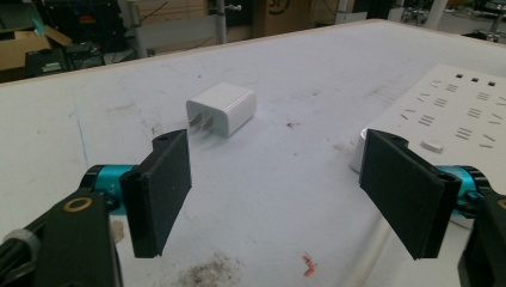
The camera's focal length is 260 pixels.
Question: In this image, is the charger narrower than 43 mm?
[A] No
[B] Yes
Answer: [A]

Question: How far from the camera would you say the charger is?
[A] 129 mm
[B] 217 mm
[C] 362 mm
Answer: [B]

